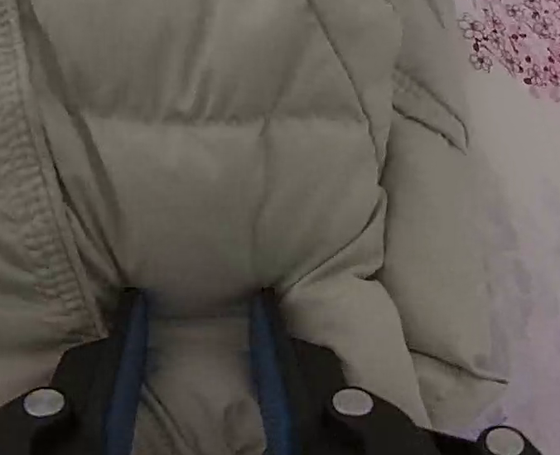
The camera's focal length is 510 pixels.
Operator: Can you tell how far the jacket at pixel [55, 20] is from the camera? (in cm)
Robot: About 9.1cm.
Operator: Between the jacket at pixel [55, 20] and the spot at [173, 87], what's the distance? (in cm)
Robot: About 2.9cm.
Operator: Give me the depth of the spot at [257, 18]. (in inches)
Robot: About 3.8in.
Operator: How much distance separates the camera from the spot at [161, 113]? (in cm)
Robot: About 10.0cm.
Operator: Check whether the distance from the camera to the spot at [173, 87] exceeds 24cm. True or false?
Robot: False.
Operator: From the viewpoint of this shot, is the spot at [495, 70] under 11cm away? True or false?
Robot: False.
